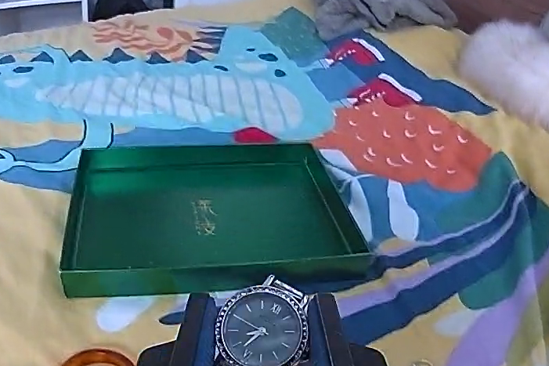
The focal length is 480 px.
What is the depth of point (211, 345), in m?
0.103
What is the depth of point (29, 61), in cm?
90.2
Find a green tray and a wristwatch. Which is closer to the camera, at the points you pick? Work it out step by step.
Green tray: at (160, 216), depth ≈ 53.1 cm
Wristwatch: at (260, 326), depth ≈ 10.7 cm
Comparison: 10.7 < 53.1
Closer to the camera: wristwatch
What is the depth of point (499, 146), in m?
0.570
